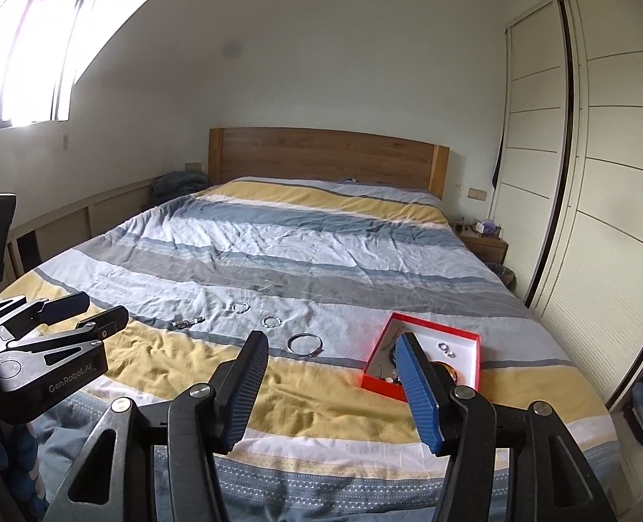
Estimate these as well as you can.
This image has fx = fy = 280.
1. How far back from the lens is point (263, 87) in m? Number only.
1.87
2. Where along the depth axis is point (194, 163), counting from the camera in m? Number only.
2.16
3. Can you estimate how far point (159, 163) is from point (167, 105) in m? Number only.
0.53
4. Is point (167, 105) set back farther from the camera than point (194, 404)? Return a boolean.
True
